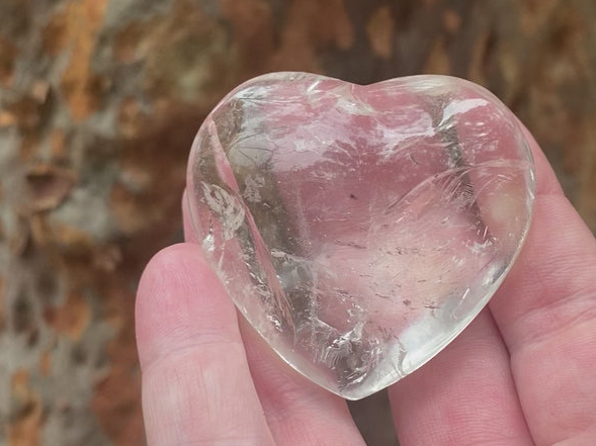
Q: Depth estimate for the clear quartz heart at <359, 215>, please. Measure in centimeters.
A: 14.3 cm
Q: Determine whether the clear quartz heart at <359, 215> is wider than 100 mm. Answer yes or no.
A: no
